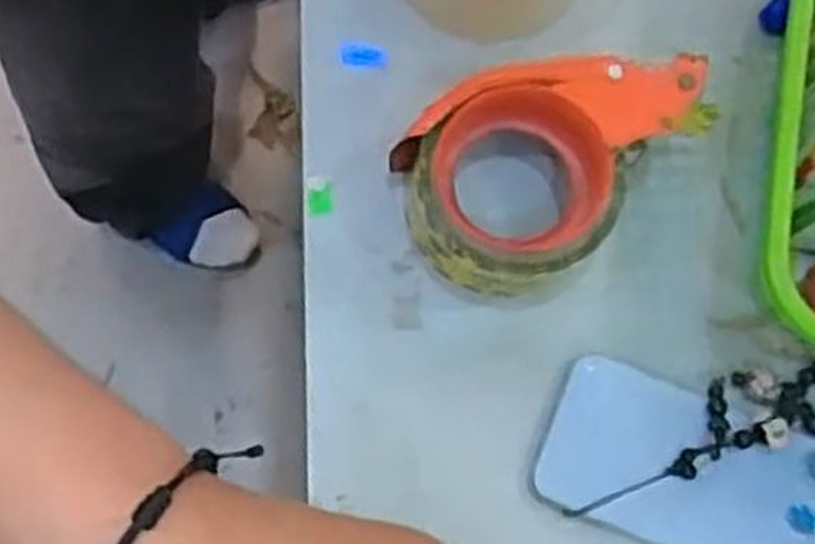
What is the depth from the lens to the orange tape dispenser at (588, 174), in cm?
53.5
